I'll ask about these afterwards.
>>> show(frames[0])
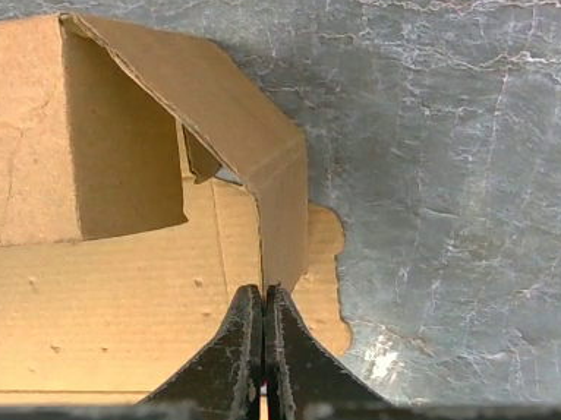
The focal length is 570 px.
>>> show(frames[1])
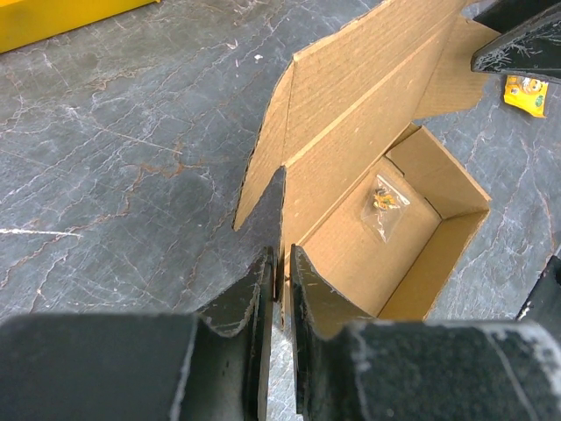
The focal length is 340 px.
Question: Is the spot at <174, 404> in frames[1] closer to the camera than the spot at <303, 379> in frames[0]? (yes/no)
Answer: yes

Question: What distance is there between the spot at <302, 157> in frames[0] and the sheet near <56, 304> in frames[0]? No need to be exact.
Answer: 13 centimetres

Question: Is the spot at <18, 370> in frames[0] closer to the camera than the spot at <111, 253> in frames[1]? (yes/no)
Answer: no

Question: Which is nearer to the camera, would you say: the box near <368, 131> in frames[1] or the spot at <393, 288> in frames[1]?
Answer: the box near <368, 131> in frames[1]

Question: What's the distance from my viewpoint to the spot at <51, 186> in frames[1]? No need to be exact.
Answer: 22 centimetres

